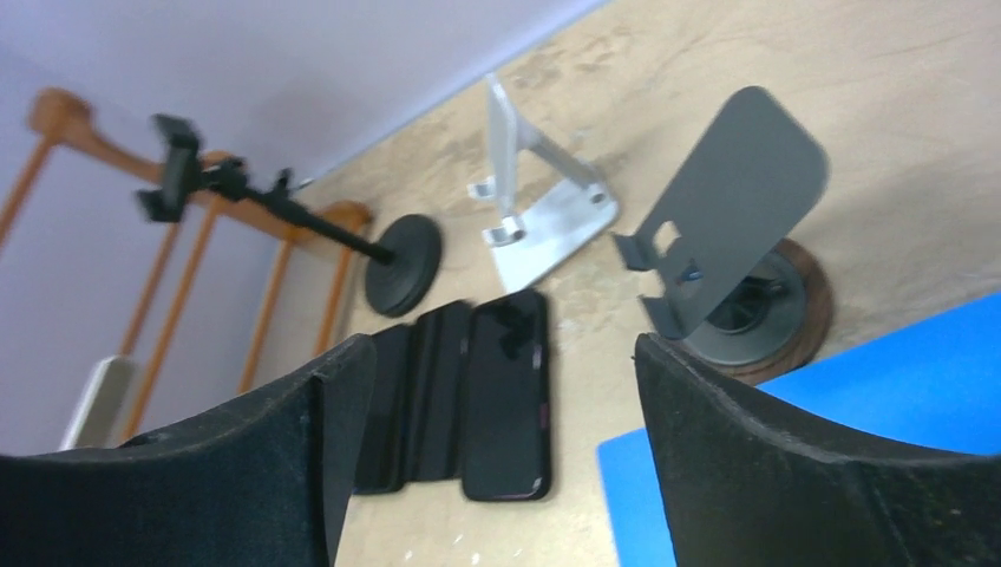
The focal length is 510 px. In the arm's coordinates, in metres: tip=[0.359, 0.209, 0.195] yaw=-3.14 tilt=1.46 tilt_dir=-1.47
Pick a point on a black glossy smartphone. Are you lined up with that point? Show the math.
Black glossy smartphone: at (505, 412)
Where the gripper would land if it went straight down: (733, 450)
Error right in the picture ≈ -0.147 m
Error up in the picture ≈ 0.046 m
Picture right, in the arm's axes = (cos(yaw), sin(yaw)) = (cos(-3.14), sin(-3.14)) = (-1.000, -0.002)
Picture up, in the arm's axes = (-sin(yaw), cos(yaw)) = (0.002, -1.000)
Move = error right × picture right + error up × picture up = -0.147 × (-1.000, -0.002) + 0.046 × (0.002, -1.000) = (0.147, -0.046) m
Target = tip + move = (0.359, 0.209) + (0.147, -0.046) = (0.506, 0.163) m
Length of the move = √(0.147² + (-0.046)²) = 0.154 m
Lined up (within 0.02 m)? 0.154 ≥ 0.02, so no
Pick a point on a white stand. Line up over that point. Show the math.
White stand: at (540, 235)
Where the gripper would land if it went straight down: (733, 450)
Error right in the picture ≈ -0.109 m
Error up in the picture ≈ 0.181 m
Picture right, in the arm's axes = (cos(yaw), sin(yaw)) = (cos(-3.14), sin(-3.14)) = (-1.000, -0.002)
Picture up, in the arm's axes = (-sin(yaw), cos(yaw)) = (0.002, -1.000)
Move = error right × picture right + error up × picture up = -0.109 × (-1.000, -0.002) + 0.181 × (0.002, -1.000) = (0.109, -0.181) m
Target = tip + move = (0.359, 0.209) + (0.109, -0.181) = (0.468, 0.028) m
Length of the move = √(0.109² + (-0.181)²) = 0.211 m
Already lined up (within 0.02 m)? 0.211 ≥ 0.02, so no
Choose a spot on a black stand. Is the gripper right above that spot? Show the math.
Black stand: at (405, 254)
Where the gripper would land if it went straight down: (733, 450)
Error right in the picture ≈ -0.264 m
Error up in the picture ≈ 0.223 m
Picture right, in the arm's axes = (cos(yaw), sin(yaw)) = (cos(-3.14), sin(-3.14)) = (-1.000, -0.002)
Picture up, in the arm's axes = (-sin(yaw), cos(yaw)) = (0.002, -1.000)
Move = error right × picture right + error up × picture up = -0.264 × (-1.000, -0.002) + 0.223 × (0.002, -1.000) = (0.264, -0.222) m
Target = tip + move = (0.359, 0.209) + (0.264, -0.222) = (0.623, -0.013) m
Length of the move = √(0.264² + (-0.222)²) = 0.345 m
Lined up (within 0.02 m)? 0.345 ≥ 0.02, so no
